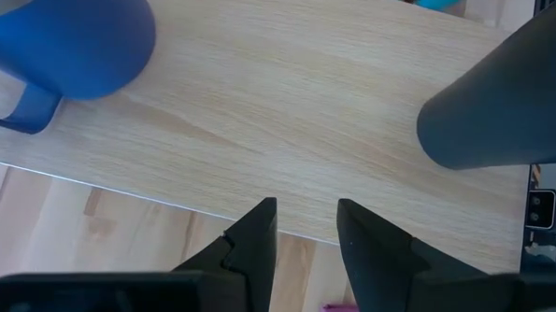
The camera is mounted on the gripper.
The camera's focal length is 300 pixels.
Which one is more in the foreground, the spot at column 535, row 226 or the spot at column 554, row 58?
The spot at column 554, row 58
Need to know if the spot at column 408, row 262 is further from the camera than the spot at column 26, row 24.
No
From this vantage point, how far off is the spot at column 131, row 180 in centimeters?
~21.7cm
